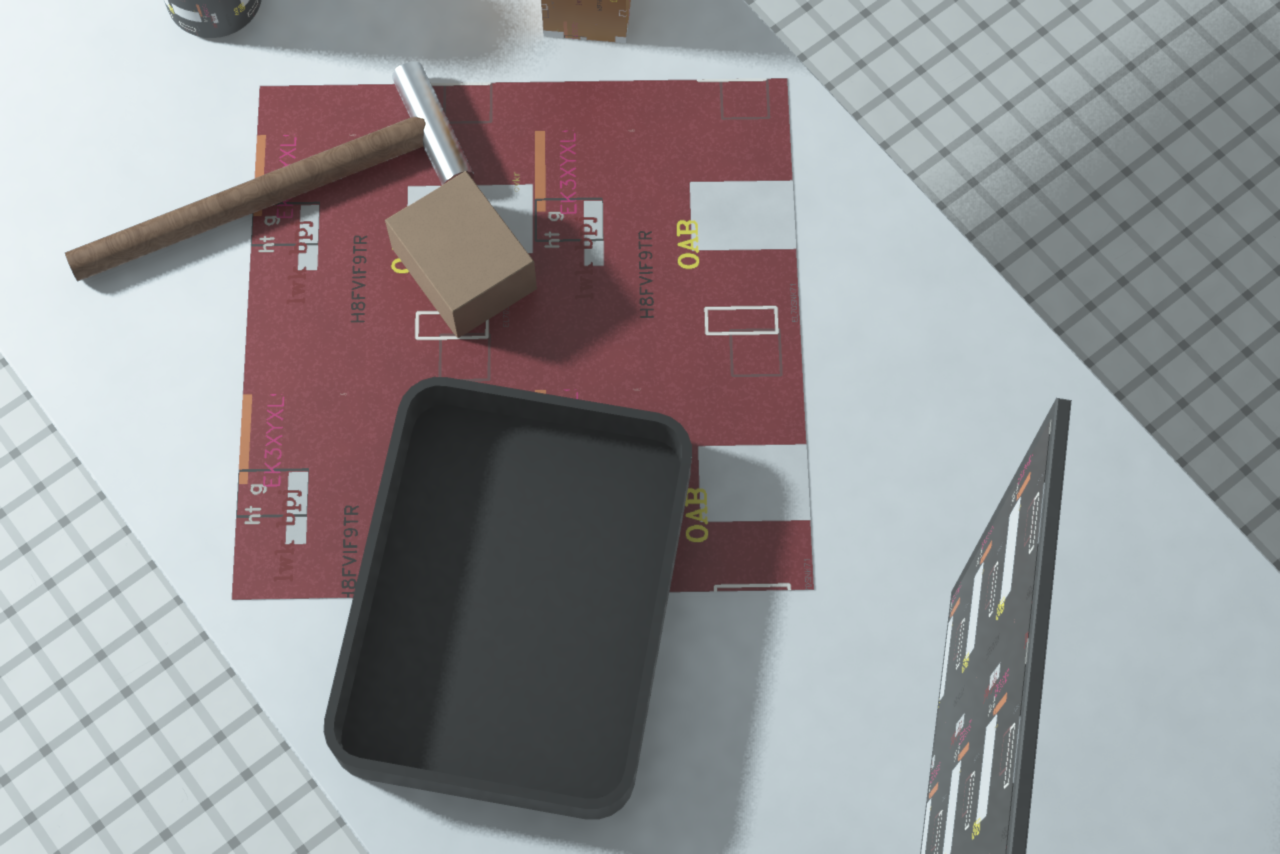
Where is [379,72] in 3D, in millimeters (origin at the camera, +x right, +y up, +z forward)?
(-215, 293, 1653)

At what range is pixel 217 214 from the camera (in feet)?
5.186

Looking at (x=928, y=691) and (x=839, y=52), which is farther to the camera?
(x=839, y=52)

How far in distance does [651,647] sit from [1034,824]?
0.303m

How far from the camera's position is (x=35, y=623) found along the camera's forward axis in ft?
7.021

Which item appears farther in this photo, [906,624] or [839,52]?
[839,52]

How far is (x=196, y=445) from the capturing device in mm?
1536

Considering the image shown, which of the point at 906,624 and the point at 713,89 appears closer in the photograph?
the point at 906,624

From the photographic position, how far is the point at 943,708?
1294mm

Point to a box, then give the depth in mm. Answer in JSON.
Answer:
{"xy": [462, 254], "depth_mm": 1536}

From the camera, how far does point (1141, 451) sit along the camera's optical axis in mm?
1538

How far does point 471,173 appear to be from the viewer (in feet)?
5.248

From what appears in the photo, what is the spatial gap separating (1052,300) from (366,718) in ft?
3.669

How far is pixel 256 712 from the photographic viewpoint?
2.107 meters

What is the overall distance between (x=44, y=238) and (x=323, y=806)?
0.736 m

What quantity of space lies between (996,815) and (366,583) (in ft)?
1.952

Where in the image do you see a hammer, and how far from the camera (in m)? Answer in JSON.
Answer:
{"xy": [291, 179], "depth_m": 1.589}

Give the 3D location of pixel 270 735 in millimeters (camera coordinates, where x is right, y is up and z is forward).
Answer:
(-387, -323, 2099)

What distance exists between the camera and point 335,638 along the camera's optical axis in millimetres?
1483
